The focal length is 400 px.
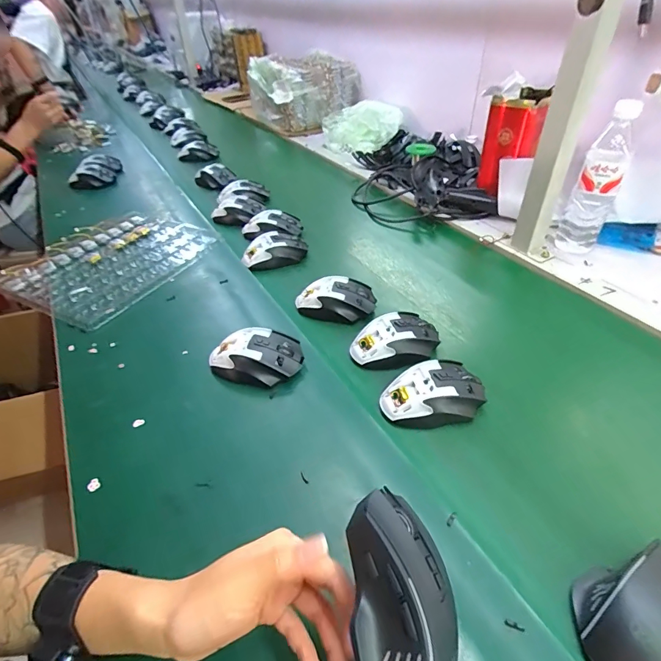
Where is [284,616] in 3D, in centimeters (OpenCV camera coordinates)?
(-3.1, 19.1, 26.7)

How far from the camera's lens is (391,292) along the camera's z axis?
24.96 inches

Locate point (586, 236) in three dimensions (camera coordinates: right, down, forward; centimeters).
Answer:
(42.8, -15.8, 67.1)

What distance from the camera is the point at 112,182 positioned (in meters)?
1.03

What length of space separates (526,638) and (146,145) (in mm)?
1677

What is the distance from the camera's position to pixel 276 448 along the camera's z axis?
41.7cm

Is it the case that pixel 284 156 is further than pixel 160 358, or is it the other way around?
pixel 284 156

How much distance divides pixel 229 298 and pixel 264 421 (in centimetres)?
25.4

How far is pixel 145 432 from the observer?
1.441 feet

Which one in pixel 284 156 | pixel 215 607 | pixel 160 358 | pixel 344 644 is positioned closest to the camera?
pixel 215 607

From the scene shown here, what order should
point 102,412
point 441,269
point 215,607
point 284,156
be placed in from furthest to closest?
point 284,156
point 441,269
point 102,412
point 215,607

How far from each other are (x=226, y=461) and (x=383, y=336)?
23.8 cm

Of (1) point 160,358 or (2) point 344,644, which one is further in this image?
(1) point 160,358

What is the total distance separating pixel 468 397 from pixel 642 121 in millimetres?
621

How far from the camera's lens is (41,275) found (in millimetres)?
688

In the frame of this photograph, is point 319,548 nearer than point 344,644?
Yes

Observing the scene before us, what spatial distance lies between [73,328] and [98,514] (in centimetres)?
31.4

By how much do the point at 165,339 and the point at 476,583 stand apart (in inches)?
18.18

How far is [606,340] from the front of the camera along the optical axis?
0.72 metres

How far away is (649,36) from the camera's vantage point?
0.58 m

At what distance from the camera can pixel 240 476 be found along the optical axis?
397mm

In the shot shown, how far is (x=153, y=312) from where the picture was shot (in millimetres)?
608

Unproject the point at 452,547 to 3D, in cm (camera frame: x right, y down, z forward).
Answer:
(10.2, 18.1, 33.4)
